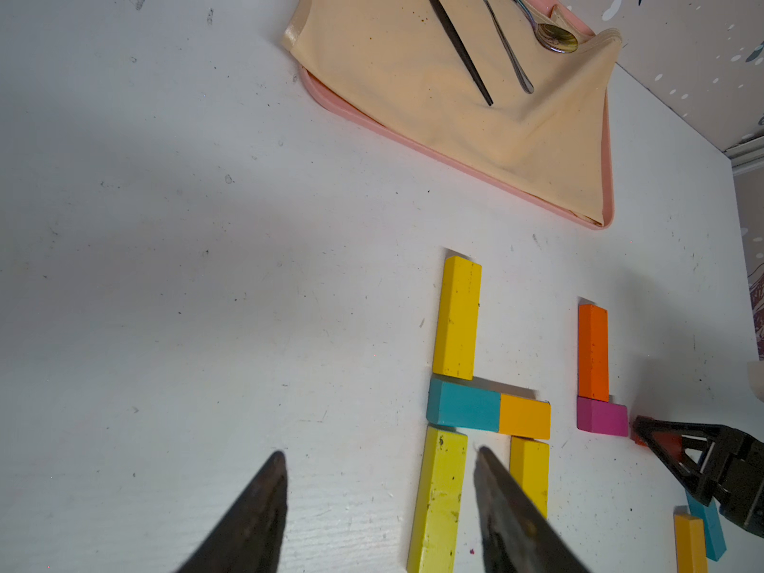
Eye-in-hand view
Compared with the jaws, the pink tray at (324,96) is off to the left.
In the eye-in-hand camera, the up/down gap between the gripper's aim and the yellow block at (435,524) is 15 centimetres down.
The distance between the lens and the pink tray is 24 centimetres.
